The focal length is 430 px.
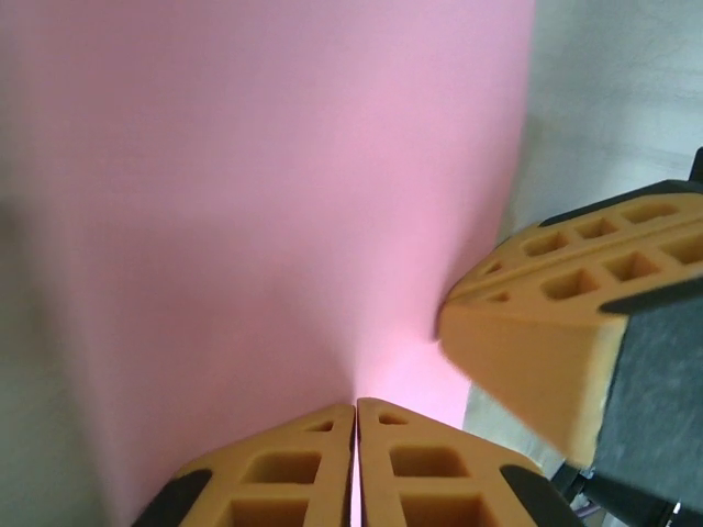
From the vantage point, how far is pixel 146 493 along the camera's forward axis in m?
0.06

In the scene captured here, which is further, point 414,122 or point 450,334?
point 450,334

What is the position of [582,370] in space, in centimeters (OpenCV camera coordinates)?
(4.4, 2.0, 7.9)

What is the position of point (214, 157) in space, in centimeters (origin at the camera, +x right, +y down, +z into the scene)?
(-1.5, -1.2, 5.0)

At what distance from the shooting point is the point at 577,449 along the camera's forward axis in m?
0.09

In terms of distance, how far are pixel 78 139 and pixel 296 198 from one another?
0.090 ft

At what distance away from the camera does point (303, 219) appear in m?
0.06

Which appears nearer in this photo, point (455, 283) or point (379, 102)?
point (379, 102)

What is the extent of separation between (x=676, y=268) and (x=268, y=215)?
0.07 m

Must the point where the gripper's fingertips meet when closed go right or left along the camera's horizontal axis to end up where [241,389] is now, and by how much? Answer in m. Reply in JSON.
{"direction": "left", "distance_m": 0.018}

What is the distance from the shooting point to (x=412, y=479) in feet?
0.20

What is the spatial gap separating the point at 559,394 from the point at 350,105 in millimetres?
68

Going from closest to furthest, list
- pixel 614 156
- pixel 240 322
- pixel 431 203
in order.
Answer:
pixel 240 322 < pixel 431 203 < pixel 614 156

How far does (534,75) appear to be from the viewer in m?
0.09

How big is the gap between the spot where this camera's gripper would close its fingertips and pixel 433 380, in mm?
32

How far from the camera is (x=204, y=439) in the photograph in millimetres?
66

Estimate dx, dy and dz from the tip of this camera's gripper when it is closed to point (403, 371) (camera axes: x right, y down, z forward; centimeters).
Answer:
(1.3, -0.8, 0.9)

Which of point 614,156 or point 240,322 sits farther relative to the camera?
point 614,156

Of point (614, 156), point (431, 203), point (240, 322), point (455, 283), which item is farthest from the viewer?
point (614, 156)

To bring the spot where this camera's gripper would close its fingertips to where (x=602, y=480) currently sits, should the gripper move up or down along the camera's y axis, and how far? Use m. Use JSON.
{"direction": "down", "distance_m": 0.168}

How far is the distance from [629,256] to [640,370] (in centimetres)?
2.5

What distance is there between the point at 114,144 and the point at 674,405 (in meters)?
0.10

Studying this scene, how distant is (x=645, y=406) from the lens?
0.260 ft

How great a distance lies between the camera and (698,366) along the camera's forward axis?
7.5 cm

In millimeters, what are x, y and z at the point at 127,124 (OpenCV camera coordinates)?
(-22, -14, 42)

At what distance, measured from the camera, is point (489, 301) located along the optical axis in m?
0.10

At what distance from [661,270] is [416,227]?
0.05 meters
